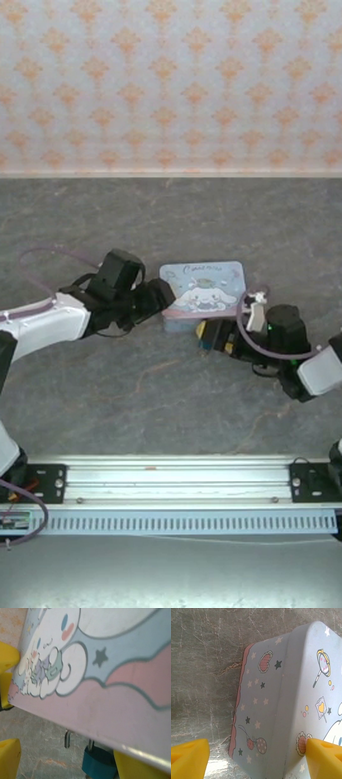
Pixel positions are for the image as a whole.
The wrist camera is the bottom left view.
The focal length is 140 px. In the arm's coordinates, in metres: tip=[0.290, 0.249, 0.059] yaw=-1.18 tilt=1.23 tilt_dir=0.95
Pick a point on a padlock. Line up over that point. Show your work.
Padlock: at (98, 765)
Going straight down, the gripper lands at: (106, 747)
Offset right in the image ≈ 0.000 m
Offset up in the image ≈ -0.013 m
Image right, in the arm's axes = (cos(yaw), sin(yaw)) = (cos(-1.18), sin(-1.18)) = (0.381, -0.925)
Image up, in the arm's axes = (-sin(yaw), cos(yaw)) = (0.925, 0.381)
Move = offset right · image right + offset up · image up = 0.000 · (0.381, -0.925) + (-0.013) · (0.925, 0.381) = (-0.012, -0.005) m
Target = tip + move = (0.290, 0.249) + (-0.012, -0.005) = (0.278, 0.244) m
Distance to move = √((-0.012)² + (-0.005)²) = 0.013 m
Lined up already (within 0.02 m)? 0.013 < 0.02, so yes
